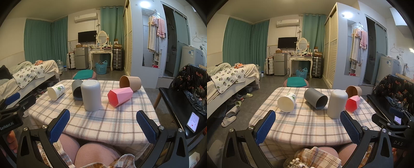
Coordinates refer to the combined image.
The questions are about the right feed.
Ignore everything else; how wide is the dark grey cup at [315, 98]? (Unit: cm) 6.7 cm
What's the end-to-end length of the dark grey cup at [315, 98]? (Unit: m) 0.116 m
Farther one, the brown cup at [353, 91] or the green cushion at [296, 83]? The green cushion
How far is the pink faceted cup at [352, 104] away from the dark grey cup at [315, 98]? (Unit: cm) 17.0 cm
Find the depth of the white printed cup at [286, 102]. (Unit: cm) 29.9 cm
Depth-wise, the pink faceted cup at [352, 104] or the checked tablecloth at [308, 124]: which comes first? The checked tablecloth
